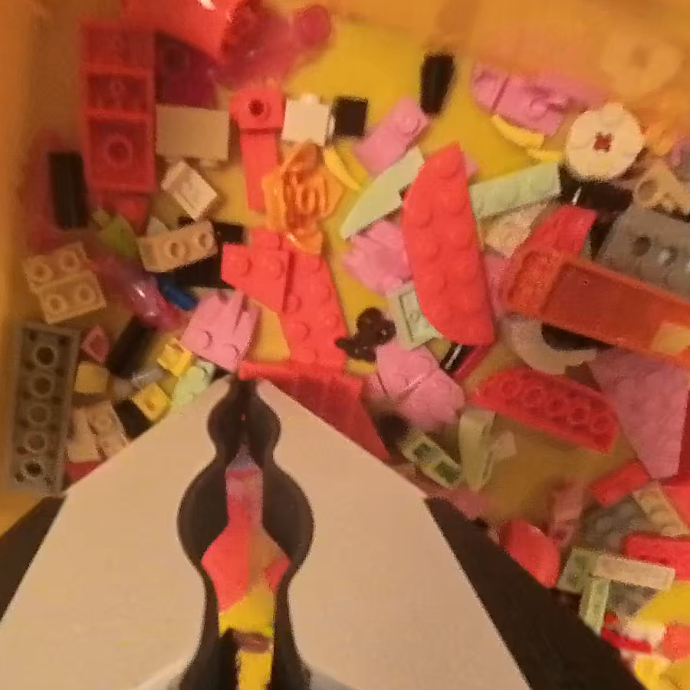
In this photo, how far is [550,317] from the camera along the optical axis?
0.545 ft

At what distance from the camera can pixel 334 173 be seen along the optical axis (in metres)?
0.16

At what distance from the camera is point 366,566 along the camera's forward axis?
0.267 ft

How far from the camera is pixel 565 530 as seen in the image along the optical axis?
205mm

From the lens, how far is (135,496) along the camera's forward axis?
8.9cm

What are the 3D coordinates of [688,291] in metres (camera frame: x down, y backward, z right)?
(-0.010, -0.180, 0.086)

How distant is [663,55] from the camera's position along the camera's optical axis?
12.7cm

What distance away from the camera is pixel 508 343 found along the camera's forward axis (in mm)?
178

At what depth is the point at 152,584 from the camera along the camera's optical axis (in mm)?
74

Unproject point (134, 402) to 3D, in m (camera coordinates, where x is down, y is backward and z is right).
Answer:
(0.017, -0.163, -0.059)

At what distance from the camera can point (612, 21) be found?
0.391 ft
